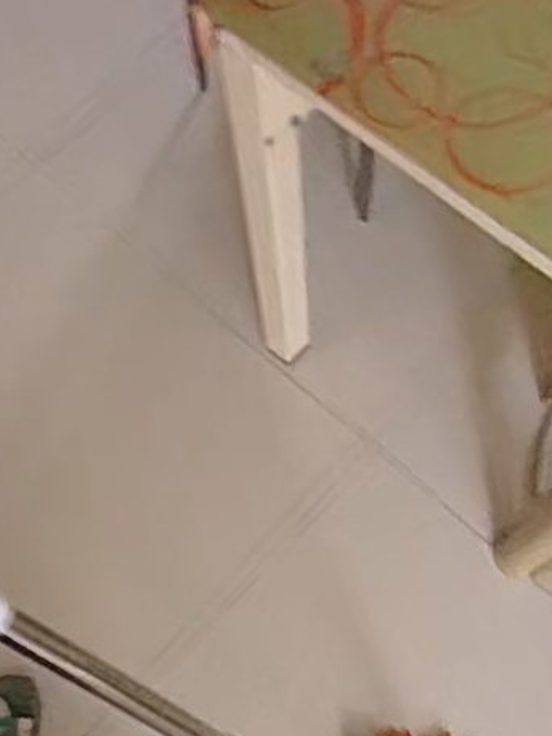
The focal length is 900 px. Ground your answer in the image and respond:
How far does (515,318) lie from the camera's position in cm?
136.8

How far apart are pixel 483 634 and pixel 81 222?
3.258 feet

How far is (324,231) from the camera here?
1.450 metres

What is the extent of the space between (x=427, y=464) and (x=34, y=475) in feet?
2.172

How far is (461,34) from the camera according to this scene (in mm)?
776

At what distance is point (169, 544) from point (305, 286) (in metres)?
0.474

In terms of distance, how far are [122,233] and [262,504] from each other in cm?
54.4

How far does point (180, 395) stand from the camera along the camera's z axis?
1.538 meters

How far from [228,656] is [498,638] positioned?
41.5 cm

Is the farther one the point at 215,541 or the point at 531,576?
the point at 215,541

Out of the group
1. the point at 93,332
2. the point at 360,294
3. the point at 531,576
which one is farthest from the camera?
the point at 93,332

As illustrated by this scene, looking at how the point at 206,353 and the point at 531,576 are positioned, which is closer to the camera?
the point at 531,576

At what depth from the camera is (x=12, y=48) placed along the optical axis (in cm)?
180.1

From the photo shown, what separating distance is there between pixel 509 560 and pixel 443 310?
39.8 centimetres

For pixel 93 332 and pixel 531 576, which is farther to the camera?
pixel 93 332

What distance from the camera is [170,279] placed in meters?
1.556

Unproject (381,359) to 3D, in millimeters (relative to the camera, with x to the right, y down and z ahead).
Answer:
(170, -12, 1448)

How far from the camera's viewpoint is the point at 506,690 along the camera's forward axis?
134.2cm

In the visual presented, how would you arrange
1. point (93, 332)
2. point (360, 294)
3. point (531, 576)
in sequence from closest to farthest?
point (531, 576), point (360, 294), point (93, 332)

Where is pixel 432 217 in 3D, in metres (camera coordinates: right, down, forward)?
(0.241, -0.230, 1.389)

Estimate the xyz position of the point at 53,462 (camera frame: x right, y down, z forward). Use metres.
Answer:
(-0.377, 0.163, 1.551)

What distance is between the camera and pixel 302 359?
4.857ft

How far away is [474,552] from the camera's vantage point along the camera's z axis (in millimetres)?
1340
